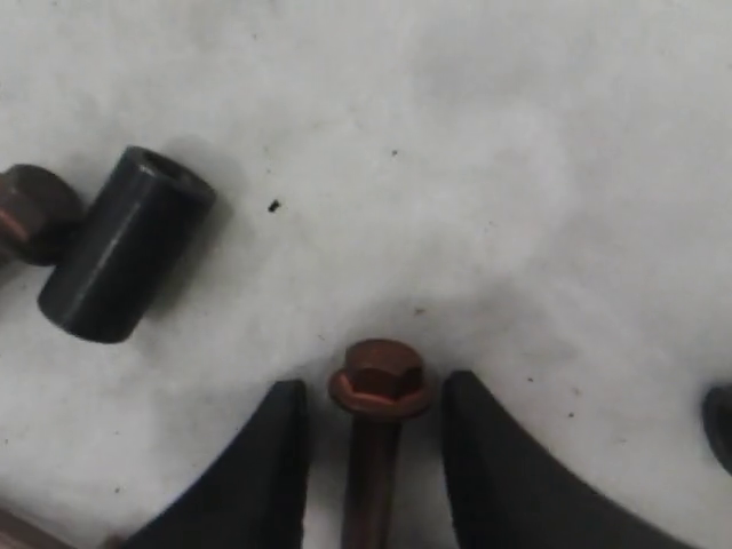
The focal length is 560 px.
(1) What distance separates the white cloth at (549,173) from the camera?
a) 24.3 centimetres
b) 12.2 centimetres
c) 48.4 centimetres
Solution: b) 12.2 centimetres
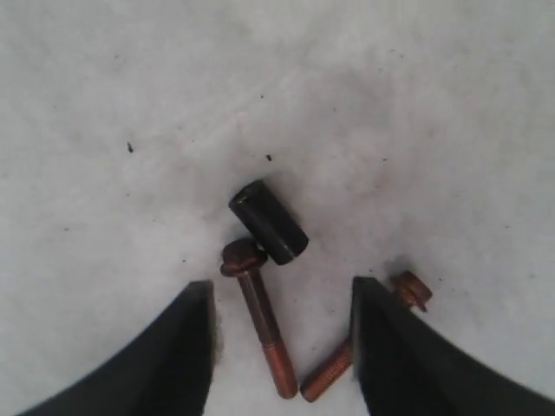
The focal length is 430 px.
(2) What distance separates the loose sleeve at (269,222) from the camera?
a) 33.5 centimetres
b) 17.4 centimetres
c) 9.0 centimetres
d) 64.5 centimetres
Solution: b) 17.4 centimetres
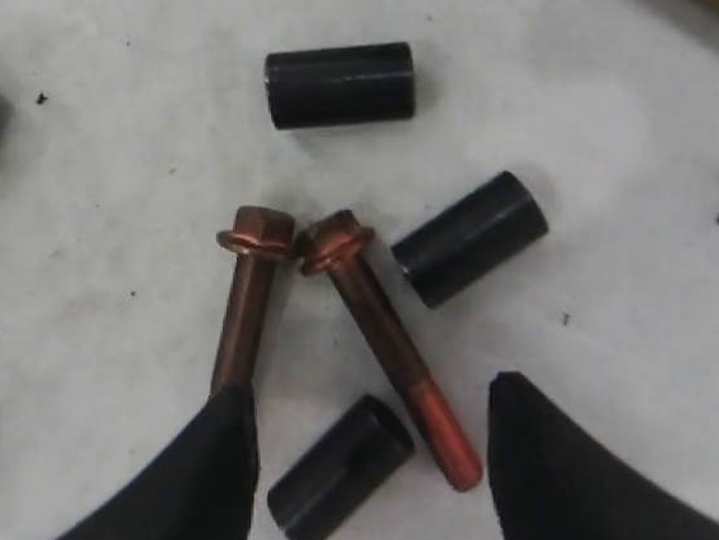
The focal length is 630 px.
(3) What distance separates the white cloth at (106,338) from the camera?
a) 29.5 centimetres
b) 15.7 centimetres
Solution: b) 15.7 centimetres
